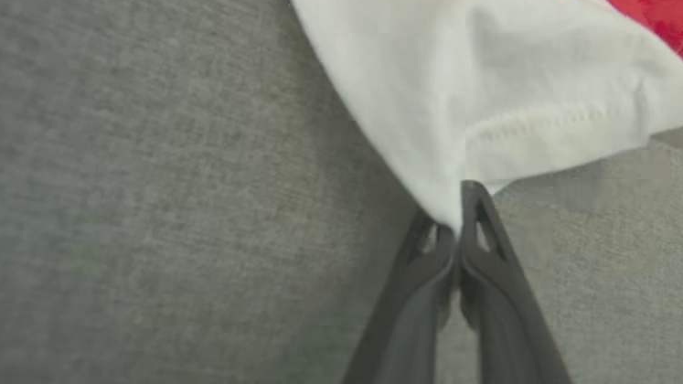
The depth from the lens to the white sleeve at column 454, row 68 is 3.7in.
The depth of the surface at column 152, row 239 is 3.4in.
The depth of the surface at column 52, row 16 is 3.3in.
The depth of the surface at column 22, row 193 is 3.2in.
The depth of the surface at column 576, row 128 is 4.2in.
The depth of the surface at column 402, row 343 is 2.6in.
